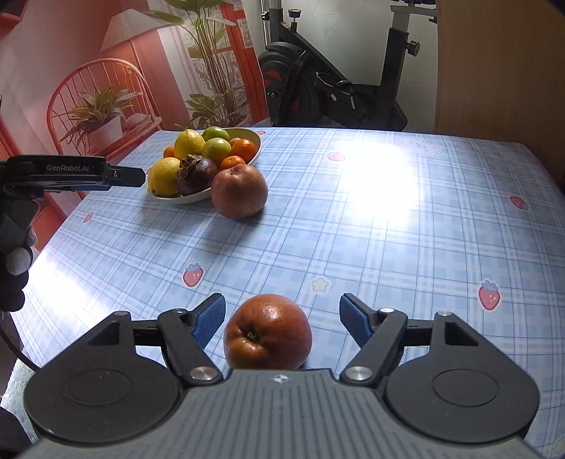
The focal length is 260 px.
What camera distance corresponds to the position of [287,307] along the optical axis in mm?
155

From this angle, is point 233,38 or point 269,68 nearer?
point 233,38

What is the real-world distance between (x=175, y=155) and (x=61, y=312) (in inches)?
11.77

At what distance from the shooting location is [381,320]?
3.56 inches

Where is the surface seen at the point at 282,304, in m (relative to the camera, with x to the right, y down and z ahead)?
(0.001, 0.045, 0.156)

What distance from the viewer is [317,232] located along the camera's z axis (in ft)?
0.889

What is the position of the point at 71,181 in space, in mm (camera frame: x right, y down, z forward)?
(-149, -35, 141)

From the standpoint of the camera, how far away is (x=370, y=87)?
0.828 m

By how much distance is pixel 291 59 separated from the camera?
38.62 inches

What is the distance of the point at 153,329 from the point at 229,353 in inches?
3.21

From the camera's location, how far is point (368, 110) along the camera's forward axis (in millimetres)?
904

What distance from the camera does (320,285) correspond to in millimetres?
228

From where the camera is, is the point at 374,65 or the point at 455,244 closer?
the point at 455,244

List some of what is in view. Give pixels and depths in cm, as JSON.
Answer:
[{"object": "counter", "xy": [388, 230], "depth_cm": 25.2}, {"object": "bowl", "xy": [255, 140], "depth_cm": 39.2}]

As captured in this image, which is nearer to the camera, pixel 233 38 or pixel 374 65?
pixel 233 38

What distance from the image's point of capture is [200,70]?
0.881 m

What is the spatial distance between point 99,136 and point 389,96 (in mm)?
1061

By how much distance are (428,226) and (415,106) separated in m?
1.061
